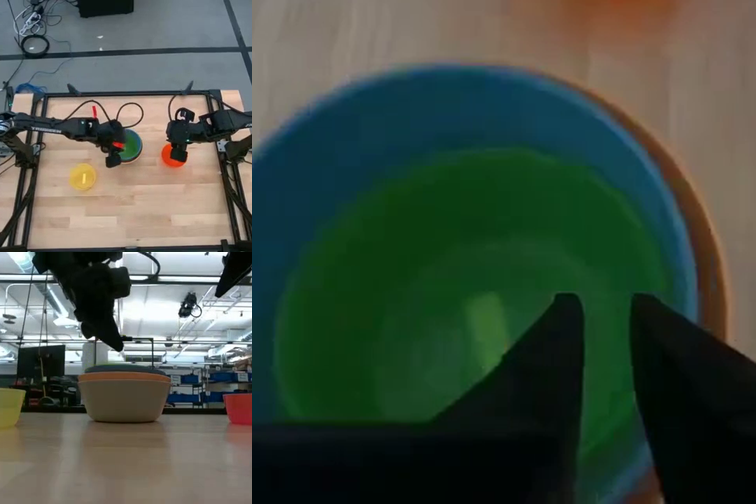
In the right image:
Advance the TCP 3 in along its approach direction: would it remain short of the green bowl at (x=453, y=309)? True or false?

true

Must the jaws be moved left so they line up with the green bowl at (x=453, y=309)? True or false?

true

